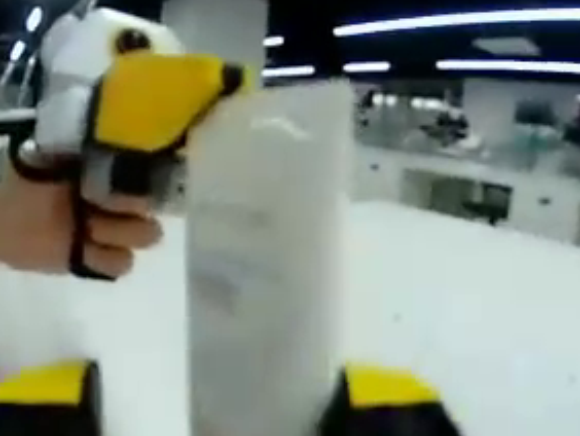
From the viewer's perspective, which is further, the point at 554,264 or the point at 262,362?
the point at 554,264

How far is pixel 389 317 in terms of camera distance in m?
0.424

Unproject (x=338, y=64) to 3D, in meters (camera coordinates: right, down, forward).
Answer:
(0.703, -2.057, 5.565)

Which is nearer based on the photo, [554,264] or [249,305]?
[249,305]

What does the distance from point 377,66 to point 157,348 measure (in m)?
5.725

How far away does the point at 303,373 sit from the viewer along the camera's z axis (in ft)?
0.307

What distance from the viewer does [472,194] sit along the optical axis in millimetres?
2952

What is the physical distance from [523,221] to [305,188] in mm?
2259

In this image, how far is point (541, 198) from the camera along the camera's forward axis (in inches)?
76.23

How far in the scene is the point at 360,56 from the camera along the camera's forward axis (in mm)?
5508

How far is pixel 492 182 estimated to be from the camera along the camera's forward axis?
237.8 cm

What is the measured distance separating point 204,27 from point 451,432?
500.4 cm

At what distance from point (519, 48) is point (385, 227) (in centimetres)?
492.3

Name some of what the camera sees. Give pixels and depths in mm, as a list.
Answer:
- tall white tube (264, 350): 94 mm

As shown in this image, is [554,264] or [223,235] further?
[554,264]

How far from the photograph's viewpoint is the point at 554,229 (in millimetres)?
1860

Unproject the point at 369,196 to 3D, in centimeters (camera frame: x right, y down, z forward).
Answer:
(51.0, -13.2, 272.2)

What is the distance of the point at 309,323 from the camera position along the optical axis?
0.095 m
